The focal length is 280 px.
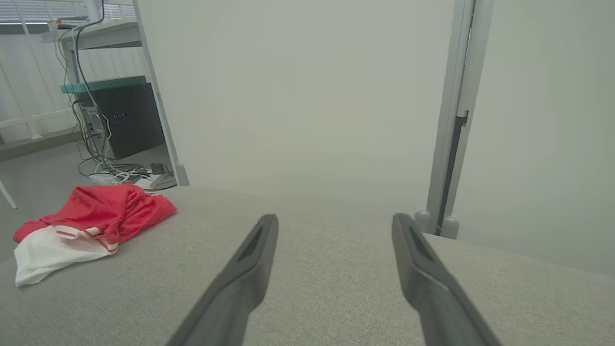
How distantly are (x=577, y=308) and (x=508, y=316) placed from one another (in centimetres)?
8.8

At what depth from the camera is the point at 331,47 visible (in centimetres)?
70.5

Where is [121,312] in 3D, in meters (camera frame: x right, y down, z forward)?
(-0.202, 0.152, 0.307)

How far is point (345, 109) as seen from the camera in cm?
74.0

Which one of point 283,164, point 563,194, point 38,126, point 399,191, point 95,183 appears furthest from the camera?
point 38,126

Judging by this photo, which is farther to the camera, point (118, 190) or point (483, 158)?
point (483, 158)

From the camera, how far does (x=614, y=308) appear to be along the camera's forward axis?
0.860 feet

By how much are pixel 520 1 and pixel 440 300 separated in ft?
2.100

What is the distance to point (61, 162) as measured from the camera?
201.5 centimetres

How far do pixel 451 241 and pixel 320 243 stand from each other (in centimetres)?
20.0

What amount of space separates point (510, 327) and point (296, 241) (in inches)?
10.84

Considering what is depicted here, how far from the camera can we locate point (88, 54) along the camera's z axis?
179.1cm

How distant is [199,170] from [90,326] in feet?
2.912

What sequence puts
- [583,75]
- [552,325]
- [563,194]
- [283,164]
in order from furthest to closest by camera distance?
[283,164] → [563,194] → [583,75] → [552,325]

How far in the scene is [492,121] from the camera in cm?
57.1

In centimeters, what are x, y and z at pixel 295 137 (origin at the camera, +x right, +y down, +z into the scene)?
(-3.5, -10.3, 85.4)

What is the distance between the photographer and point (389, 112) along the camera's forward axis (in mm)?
684

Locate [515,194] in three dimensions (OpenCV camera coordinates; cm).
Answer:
(46.2, 4.6, 58.8)

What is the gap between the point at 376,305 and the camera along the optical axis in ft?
0.933

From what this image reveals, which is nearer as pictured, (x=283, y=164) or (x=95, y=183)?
(x=283, y=164)

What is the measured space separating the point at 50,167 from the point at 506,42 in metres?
2.458

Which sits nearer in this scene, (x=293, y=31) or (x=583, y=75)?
(x=583, y=75)

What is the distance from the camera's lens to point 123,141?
1.964 metres
